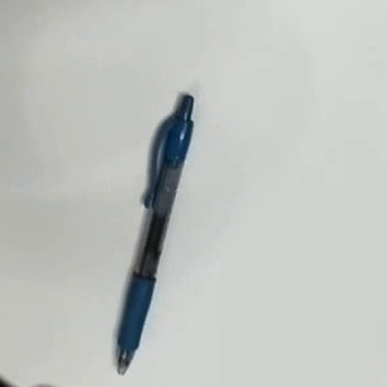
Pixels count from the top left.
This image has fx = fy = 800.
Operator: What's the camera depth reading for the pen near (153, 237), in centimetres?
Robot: 38.0
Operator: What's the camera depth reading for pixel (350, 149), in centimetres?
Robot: 40.1
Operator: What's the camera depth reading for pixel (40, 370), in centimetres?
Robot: 39.7
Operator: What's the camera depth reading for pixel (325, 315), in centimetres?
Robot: 42.9
